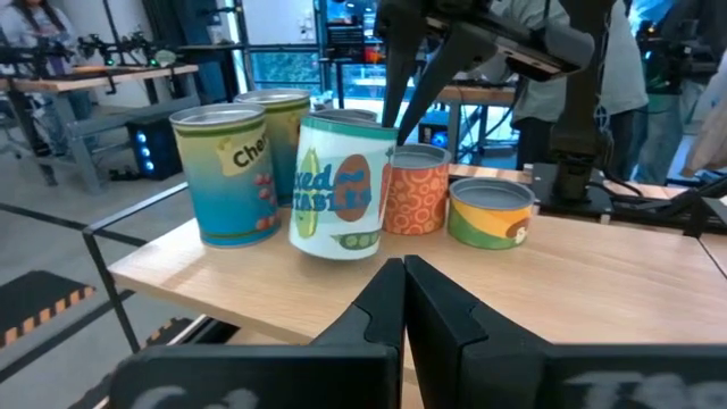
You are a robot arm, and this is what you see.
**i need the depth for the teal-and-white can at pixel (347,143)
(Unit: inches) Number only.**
8.5

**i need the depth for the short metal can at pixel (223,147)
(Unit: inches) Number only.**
10.0

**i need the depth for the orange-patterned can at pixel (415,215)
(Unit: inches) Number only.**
11.4

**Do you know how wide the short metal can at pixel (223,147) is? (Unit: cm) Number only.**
6.1

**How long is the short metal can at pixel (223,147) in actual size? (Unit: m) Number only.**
0.110

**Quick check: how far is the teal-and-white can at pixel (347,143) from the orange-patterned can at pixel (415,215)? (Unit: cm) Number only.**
9.9

